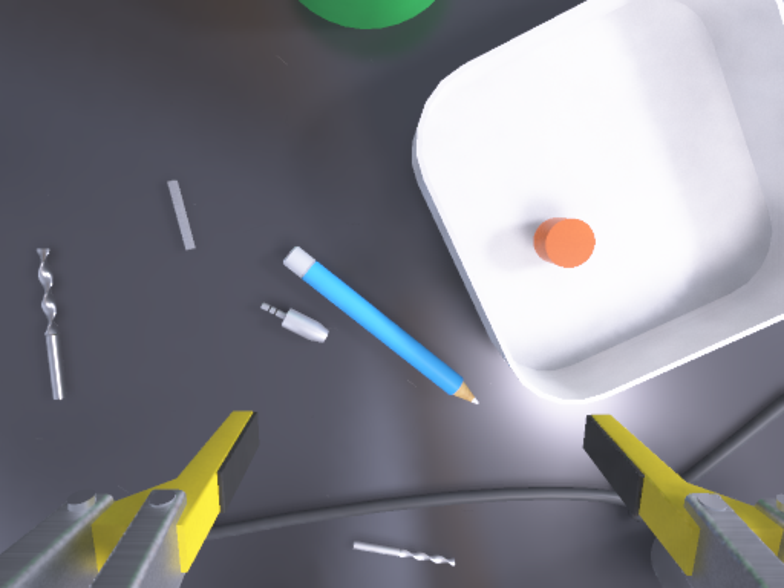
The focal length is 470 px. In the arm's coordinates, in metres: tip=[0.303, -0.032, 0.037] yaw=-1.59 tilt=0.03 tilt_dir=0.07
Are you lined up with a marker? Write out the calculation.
Marker: at (377, 323)
Spot straight below the gripper: (406, 322)
Gap right in the image ≈ -0.015 m
Gap up in the image ≈ 0.002 m
Image right, in the arm's axes = (cos(yaw), sin(yaw)) = (cos(-1.59), sin(-1.59)) = (-0.019, -1.000)
Image up, in the arm's axes = (-sin(yaw), cos(yaw)) = (1.000, -0.019)
Move = gap right · image right + gap up · image up = -0.015 · (-0.019, -1.000) + 0.002 · (1.000, -0.019) = (0.002, 0.015) m
Goal = tip + move = (0.303, -0.032) + (0.002, 0.015) = (0.305, -0.017) m
Distance to move = √(0.002² + 0.015²) = 0.015 m
Lined up (within 0.02 m)? 0.015 < 0.02, so yes
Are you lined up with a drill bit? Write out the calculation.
Drill bit: at (400, 552)
Spot straight below the gripper: (406, 322)
Gap right in the image ≈ 0.000 m
Gap up in the image ≈ -0.136 m
Image right, in the arm's axes = (cos(yaw), sin(yaw)) = (cos(-1.59), sin(-1.59)) = (-0.019, -1.000)
Image up, in the arm's axes = (-sin(yaw), cos(yaw)) = (1.000, -0.019)
Move = gap right · image right + gap up · image up = 0.000 · (-0.019, -1.000) + (-0.136) · (1.000, -0.019) = (-0.136, 0.003) m
Goal = tip + move = (0.303, -0.032) + (-0.136, 0.003) = (0.167, -0.029) m
Distance to move = √((-0.136)² + 0.003²) = 0.136 m
Lined up (within 0.02 m)? 0.136 ≥ 0.02, so no
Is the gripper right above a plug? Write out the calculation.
Plug: at (299, 323)
Spot straight below the gripper: (406, 322)
Gap right in the image ≈ -0.055 m
Gap up in the image ≈ 0.001 m
Image right, in the arm's axes = (cos(yaw), sin(yaw)) = (cos(-1.59), sin(-1.59)) = (-0.019, -1.000)
Image up, in the arm's axes = (-sin(yaw), cos(yaw)) = (1.000, -0.019)
Move = gap right · image right + gap up · image up = -0.055 · (-0.019, -1.000) + 0.001 · (1.000, -0.019) = (0.002, 0.055) m
Goal = tip + move = (0.303, -0.032) + (0.002, 0.055) = (0.305, 0.023) m
Distance to move = √(0.002² + 0.055²) = 0.055 m
Lined up (within 0.02 m)? 0.055 ≥ 0.02, so no
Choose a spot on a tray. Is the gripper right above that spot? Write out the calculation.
Tray: at (628, 163)
Spot straight below the gripper: (406, 322)
Gap right in the image ≈ 0.107 m
Gap up in the image ≈ 0.083 m
Image right, in the arm's axes = (cos(yaw), sin(yaw)) = (cos(-1.59), sin(-1.59)) = (-0.019, -1.000)
Image up, in the arm's axes = (-sin(yaw), cos(yaw)) = (1.000, -0.019)
Move = gap right · image right + gap up · image up = 0.107 · (-0.019, -1.000) + 0.083 · (1.000, -0.019) = (0.081, -0.109) m
Goal = tip + move = (0.303, -0.032) + (0.081, -0.109) = (0.384, -0.141) m
Distance to move = √(0.081² + (-0.109)²) = 0.136 m
Lined up (within 0.02 m)? 0.136 ≥ 0.02, so no
